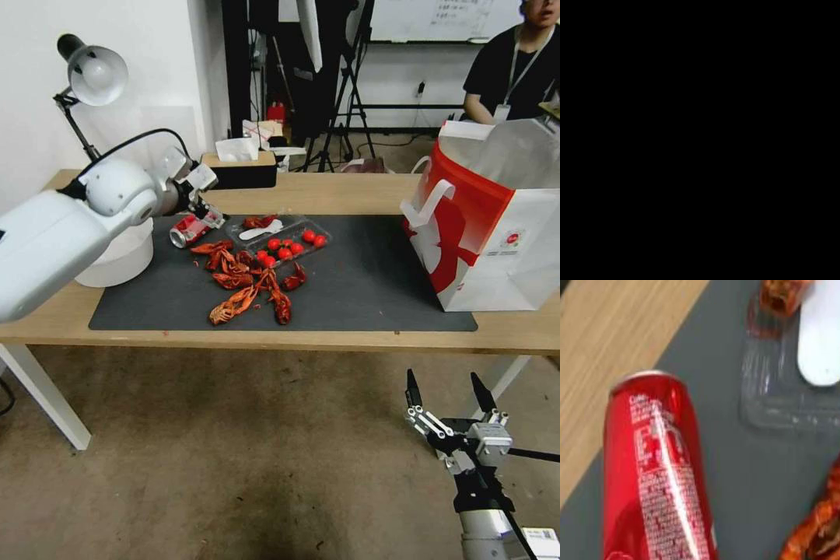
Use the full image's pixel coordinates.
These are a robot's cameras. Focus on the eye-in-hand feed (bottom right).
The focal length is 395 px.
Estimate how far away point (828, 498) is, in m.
0.213
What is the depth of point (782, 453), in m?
0.244
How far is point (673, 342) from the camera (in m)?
0.309
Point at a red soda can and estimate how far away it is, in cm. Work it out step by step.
Pixel: (662, 521)
Edge pixels: (603, 526), (710, 514)
Size in pixels = √((710 - 603)² + (526 - 514)²) = 108 px
Actual size ≈ 6.6 cm
Depth = focal length · actual size / size in pixels = 395 · 6.6 / 108 = 24.1 cm
